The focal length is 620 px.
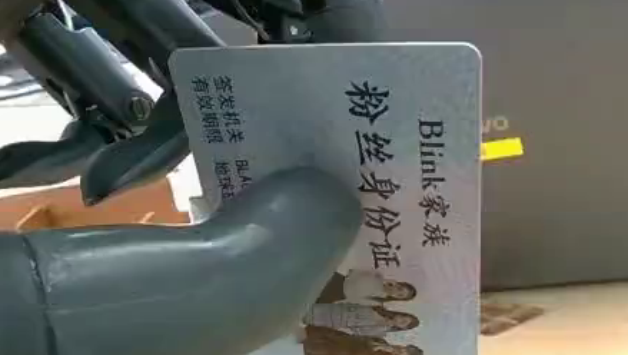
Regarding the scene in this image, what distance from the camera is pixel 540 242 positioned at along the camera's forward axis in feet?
1.40

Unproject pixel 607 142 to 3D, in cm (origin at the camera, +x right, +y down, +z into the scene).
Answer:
(18.8, -2.2, 38.6)

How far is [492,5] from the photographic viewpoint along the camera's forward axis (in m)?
0.38

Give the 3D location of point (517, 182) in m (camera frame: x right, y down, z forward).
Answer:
(0.139, 0.003, 0.414)

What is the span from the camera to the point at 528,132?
0.40 meters

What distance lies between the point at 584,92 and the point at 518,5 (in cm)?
6.9

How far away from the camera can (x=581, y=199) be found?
40.5cm

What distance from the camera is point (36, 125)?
666 millimetres

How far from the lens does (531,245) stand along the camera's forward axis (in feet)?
1.41

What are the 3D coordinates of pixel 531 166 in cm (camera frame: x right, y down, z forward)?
(14.6, -0.7, 40.7)

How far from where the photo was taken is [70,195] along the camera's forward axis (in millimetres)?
381

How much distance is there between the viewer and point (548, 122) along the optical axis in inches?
15.43

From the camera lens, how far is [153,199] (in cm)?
36.1
